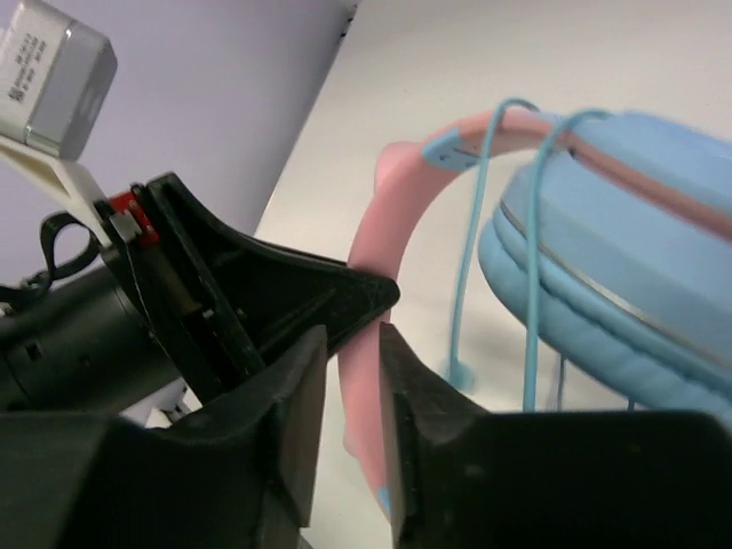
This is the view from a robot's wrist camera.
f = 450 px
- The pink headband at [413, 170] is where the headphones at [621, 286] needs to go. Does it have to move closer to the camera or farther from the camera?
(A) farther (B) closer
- (A)
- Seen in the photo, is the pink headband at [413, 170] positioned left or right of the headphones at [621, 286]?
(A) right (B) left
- (B)
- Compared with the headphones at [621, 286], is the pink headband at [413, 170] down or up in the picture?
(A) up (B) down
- (A)
